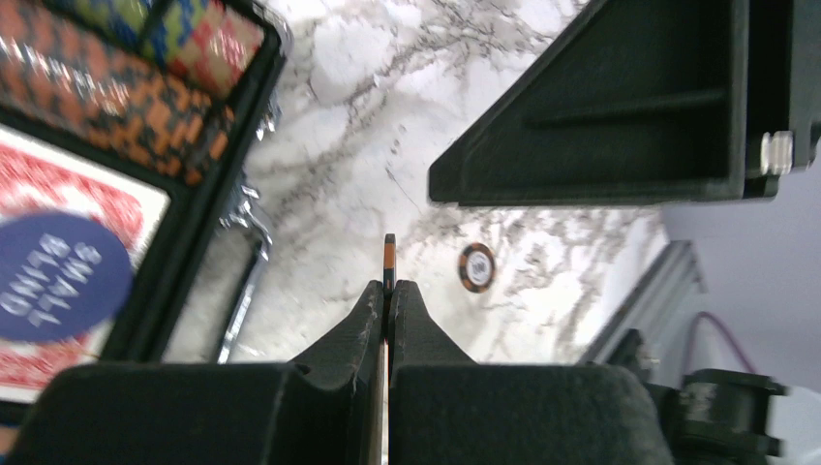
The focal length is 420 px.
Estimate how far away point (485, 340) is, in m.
0.34
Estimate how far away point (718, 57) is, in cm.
9.8
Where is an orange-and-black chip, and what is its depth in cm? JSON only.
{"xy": [477, 265], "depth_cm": 33.7}
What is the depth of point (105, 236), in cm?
16.1
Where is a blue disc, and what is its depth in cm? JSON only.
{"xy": [67, 276], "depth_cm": 15.3}
